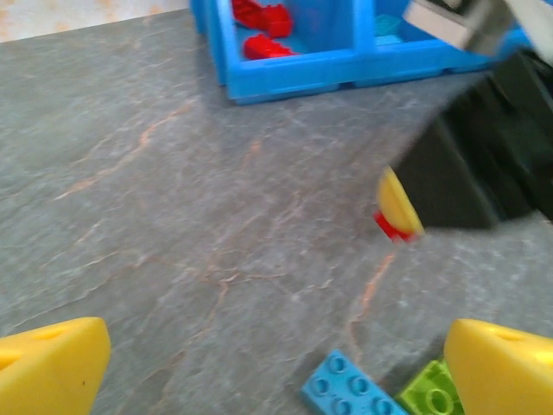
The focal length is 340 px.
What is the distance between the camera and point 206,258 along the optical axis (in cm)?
26.2

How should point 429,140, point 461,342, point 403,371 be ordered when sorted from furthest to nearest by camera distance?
1. point 403,371
2. point 429,140
3. point 461,342

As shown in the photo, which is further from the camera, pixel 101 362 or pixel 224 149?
pixel 224 149

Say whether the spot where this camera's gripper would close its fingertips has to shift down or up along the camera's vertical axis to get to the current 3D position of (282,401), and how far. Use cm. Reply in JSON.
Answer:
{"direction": "down", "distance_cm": 8.2}

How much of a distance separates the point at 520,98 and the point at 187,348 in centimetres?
21.8

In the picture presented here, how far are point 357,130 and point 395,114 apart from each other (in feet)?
0.196

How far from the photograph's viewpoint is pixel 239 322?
0.232 m

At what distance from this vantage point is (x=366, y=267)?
265mm

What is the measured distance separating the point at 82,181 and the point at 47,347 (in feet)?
0.882

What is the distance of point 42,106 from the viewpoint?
367 millimetres

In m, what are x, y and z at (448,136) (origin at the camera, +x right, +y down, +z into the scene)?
(0.078, -0.032, 0.150)

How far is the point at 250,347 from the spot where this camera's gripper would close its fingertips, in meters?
0.142

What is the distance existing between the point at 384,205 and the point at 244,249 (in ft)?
0.389

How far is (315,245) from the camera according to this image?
0.275m

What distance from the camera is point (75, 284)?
24.3cm

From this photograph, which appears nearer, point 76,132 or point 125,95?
point 76,132

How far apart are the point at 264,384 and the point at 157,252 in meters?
0.124

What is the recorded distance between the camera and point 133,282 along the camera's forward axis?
0.808ft

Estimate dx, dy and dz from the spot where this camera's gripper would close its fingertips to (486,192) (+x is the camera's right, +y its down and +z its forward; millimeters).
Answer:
(90, -42, 51)

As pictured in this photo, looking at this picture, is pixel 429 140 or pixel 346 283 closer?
pixel 429 140

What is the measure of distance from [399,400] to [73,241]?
0.830ft

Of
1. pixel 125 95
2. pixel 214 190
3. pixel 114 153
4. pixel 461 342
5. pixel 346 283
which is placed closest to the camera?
pixel 461 342

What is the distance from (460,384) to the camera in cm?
8.8

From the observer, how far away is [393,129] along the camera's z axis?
0.376 metres

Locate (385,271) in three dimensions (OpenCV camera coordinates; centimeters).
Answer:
(8.8, 4.9, 26.3)

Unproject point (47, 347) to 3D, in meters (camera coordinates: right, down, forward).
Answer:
(-0.048, 0.030, 0.072)

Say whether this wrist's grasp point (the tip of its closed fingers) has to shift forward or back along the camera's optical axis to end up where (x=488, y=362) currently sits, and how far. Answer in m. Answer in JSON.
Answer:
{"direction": "back", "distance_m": 0.017}
